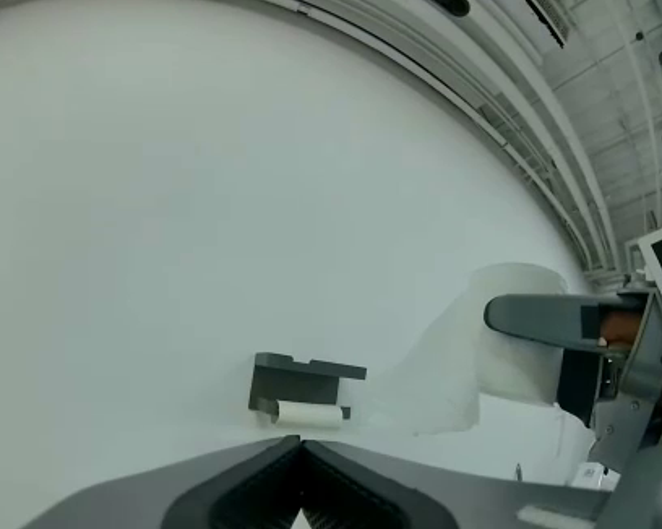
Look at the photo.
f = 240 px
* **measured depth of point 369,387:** 45.6cm
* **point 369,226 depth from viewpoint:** 62.3cm
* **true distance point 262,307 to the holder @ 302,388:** 16.4cm
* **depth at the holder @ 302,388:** 39.1cm
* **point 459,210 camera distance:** 87.7cm
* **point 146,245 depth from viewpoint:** 35.6cm
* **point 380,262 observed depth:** 59.5cm
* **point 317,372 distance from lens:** 32.5cm
